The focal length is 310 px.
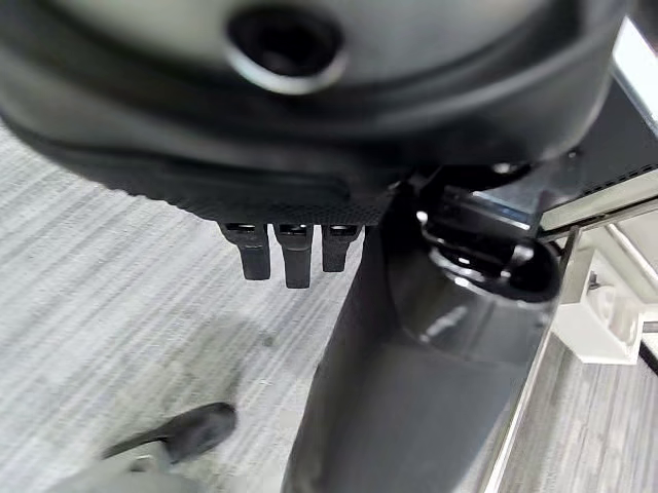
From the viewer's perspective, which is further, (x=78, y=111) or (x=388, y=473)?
(x=388, y=473)

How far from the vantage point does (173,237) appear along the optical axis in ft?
1.910

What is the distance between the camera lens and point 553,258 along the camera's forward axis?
6.8cm

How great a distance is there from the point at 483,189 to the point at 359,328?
46mm

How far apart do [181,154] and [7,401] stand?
0.664 meters

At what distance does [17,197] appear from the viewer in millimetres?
508

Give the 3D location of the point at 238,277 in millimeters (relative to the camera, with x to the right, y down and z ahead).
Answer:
(-209, 35, 612)

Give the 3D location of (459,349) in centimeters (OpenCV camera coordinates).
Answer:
(2.5, 2.0, 6.9)

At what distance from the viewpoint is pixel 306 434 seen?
9.7 cm

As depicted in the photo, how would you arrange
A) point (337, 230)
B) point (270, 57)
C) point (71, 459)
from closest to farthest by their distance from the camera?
point (270, 57), point (337, 230), point (71, 459)

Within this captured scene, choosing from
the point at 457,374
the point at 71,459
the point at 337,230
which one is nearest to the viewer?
the point at 457,374

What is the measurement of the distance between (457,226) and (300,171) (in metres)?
0.036

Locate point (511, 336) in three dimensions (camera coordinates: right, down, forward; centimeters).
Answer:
(3.4, 1.6, 6.5)

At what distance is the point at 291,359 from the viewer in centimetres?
62.4

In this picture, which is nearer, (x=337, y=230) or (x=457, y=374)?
(x=457, y=374)

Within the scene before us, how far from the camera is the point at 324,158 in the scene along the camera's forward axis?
60 mm

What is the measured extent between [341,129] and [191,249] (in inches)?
23.87

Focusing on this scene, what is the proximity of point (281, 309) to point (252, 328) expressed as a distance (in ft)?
0.213

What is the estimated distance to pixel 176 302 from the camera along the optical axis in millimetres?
567

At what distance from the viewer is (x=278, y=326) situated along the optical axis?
2.049 ft

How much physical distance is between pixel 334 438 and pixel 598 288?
1066mm

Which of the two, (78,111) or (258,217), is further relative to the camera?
(258,217)

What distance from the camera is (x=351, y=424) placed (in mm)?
80
